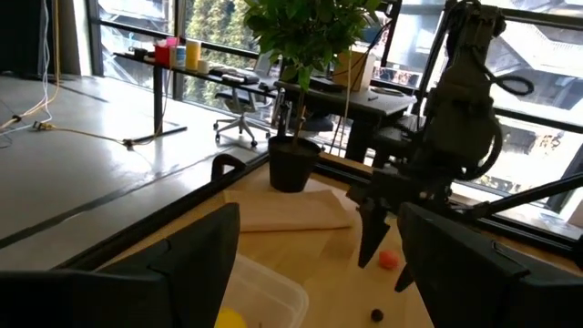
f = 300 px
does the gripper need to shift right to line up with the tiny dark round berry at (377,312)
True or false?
True
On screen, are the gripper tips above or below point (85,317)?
The gripper tips appear above point (85,317) in the image.
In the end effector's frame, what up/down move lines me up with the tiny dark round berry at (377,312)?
In gripper coordinates, the vertical correction needed to align with the tiny dark round berry at (377,312) is 10.1 inches down.
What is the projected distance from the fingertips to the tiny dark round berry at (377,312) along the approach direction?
The tiny dark round berry at (377,312) is 7.9 inches ahead.
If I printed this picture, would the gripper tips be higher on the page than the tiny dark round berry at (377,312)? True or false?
True.
